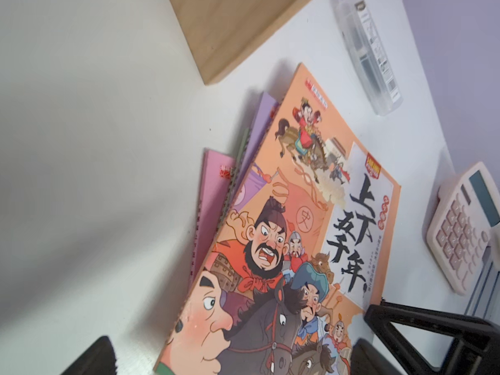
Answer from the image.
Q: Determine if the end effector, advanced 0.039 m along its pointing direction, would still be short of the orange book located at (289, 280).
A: Yes.
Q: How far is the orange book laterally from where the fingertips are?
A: Right by 0.042 m.
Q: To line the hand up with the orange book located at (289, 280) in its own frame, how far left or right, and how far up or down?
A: Right by 0.042 m, down by 0.058 m.
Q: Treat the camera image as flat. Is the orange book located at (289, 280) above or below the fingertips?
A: Above.
